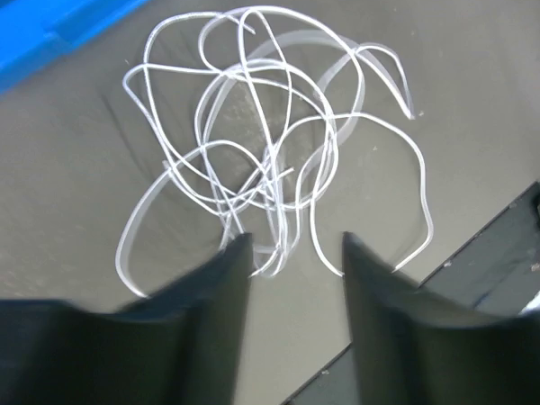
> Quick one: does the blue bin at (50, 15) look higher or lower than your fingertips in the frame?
higher
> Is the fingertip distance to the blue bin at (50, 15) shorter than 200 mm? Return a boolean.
true
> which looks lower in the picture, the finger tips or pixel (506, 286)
pixel (506, 286)
